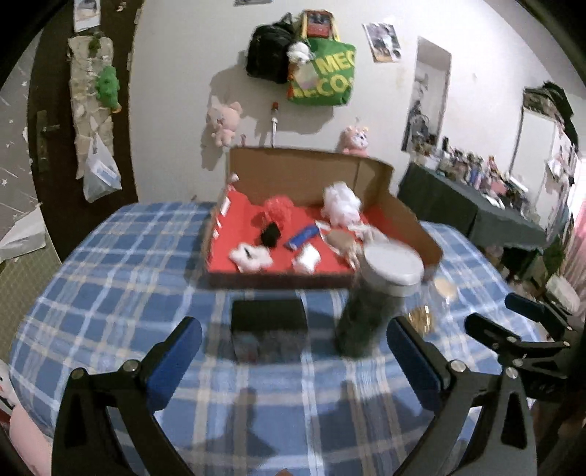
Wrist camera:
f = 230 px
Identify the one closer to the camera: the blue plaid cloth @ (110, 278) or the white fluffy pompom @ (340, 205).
blue plaid cloth
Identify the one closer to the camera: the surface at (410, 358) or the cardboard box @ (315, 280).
surface at (410, 358)
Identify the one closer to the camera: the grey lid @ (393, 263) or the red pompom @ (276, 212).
grey lid
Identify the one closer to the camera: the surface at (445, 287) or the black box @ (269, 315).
black box @ (269, 315)
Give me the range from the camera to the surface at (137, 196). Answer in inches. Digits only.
50
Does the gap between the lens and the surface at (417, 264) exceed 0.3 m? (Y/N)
N
